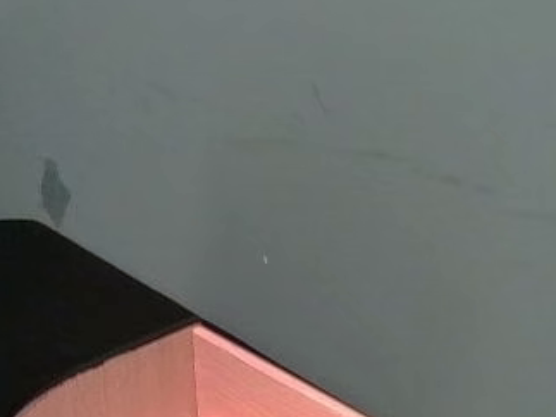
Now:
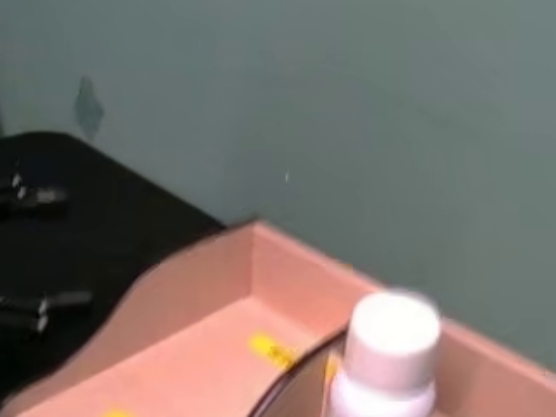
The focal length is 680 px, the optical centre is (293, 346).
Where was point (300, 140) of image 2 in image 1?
[277, 217]
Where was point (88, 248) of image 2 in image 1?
[34, 352]
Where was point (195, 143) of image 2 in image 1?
[163, 226]
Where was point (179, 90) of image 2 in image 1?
[144, 166]
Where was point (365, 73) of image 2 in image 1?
[348, 132]
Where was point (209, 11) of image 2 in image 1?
[169, 74]
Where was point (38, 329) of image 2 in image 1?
out of view
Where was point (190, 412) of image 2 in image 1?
out of view
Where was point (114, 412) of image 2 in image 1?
out of view
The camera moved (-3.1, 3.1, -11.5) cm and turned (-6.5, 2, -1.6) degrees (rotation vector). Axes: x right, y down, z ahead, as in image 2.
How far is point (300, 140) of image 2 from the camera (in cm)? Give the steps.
Same point in image 1: (277, 217)
Lens distortion: small
Without the rotation = (277, 217) rotated by (6.5, -2, 1.6) degrees = (257, 134)
Parallax in x = 257 - 300 = -43 px
Pixels from centre = 257 - 293 = -36 px
Depth = (focal length · move right - pixels from centre · move ahead) / parallax = (680 · (-3.1) - (-36) · (-11.5)) / (-43) = (-2108 - 414) / (-43) = -2522 / (-43) = 58.7 cm
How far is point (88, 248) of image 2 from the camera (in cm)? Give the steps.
Same point in image 1: (34, 352)
Lens distortion: small
Without the rotation = (34, 352) rotated by (6.5, -2, 1.6) degrees = (6, 266)
Parallax in x = 6 - 88 = -82 px
Pixels from centre = 6 - 293 = -287 px
Depth = (focal length · move right - pixels from centre · move ahead) / parallax = (680 · (-3.1) - (-287) · (-11.5)) / (-82) = (-2108 - 3300.5) / (-82) = -5408.5 / (-82) = 66.0 cm
